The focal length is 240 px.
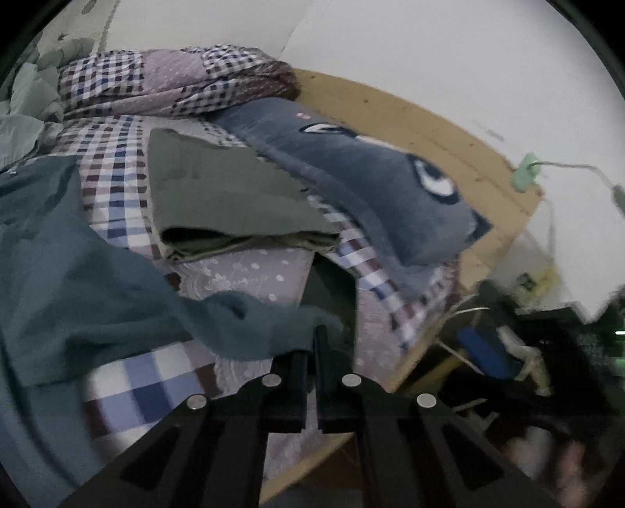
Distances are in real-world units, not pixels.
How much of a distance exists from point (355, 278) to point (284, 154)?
0.40m

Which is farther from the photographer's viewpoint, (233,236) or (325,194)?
(325,194)

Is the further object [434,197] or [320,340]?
[434,197]

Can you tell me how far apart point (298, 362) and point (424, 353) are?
17.22 inches

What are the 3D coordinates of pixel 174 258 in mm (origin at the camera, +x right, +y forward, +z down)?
(-131, 209, -11)

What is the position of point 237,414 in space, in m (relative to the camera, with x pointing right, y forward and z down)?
(-0.021, 0.061, 0.044)

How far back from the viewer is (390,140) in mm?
686

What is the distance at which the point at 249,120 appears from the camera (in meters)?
0.74

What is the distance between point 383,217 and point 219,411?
39.3 centimetres

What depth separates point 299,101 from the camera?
0.92 m

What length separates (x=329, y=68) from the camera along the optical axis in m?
0.83

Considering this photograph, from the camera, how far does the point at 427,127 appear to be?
1.965 ft

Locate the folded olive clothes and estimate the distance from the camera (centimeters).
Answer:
[219,192], 25.6 centimeters

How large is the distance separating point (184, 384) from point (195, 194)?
19.2cm

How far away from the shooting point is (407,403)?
0.216 feet

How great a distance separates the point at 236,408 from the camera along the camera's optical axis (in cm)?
6.5

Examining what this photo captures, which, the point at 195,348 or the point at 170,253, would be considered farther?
the point at 170,253

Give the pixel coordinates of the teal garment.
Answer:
(98, 274)

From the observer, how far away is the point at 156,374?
0.13 m
